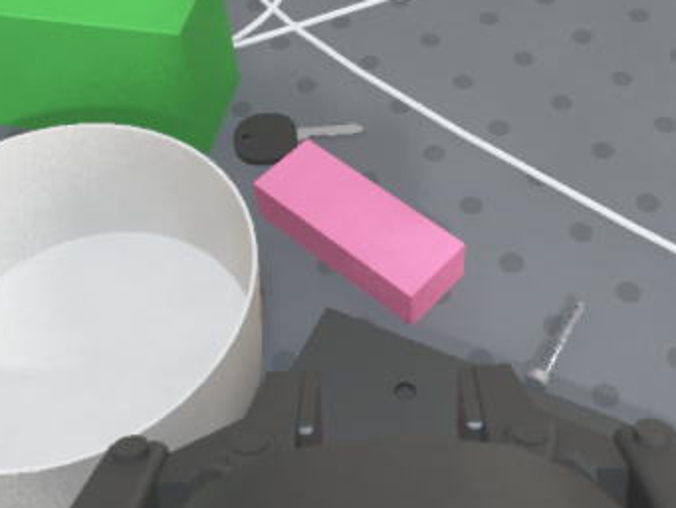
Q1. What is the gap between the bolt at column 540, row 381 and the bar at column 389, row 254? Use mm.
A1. 42

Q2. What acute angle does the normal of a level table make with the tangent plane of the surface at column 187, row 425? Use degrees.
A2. 5

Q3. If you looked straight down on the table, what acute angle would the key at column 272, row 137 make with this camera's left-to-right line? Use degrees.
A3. 3

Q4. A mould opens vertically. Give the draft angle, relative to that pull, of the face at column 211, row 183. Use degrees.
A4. 5

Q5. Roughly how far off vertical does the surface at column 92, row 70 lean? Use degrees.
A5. 0

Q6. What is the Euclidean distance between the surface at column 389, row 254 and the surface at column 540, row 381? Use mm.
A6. 70

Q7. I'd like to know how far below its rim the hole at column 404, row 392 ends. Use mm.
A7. 3

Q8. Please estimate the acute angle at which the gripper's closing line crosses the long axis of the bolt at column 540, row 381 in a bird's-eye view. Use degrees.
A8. 57

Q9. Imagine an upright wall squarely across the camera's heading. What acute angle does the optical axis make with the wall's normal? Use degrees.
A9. 54

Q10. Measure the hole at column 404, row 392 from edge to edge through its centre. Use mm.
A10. 7

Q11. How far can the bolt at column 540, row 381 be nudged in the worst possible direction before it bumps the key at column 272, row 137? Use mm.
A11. 120

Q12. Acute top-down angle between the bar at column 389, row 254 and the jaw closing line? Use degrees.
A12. 43

